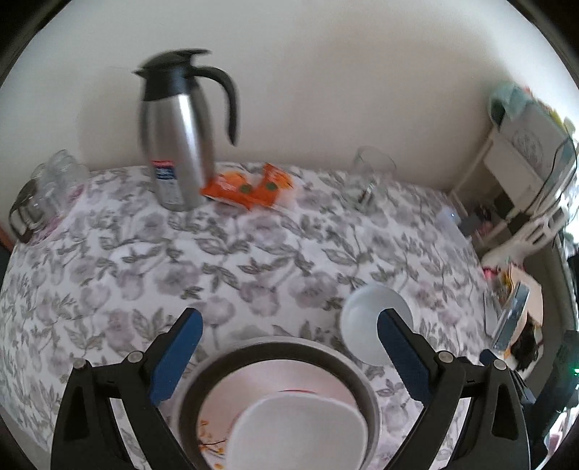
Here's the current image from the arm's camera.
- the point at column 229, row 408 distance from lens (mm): 188
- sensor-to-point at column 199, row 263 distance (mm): 322
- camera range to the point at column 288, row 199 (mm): 376
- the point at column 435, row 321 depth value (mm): 324
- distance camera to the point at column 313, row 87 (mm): 354
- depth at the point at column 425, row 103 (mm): 361
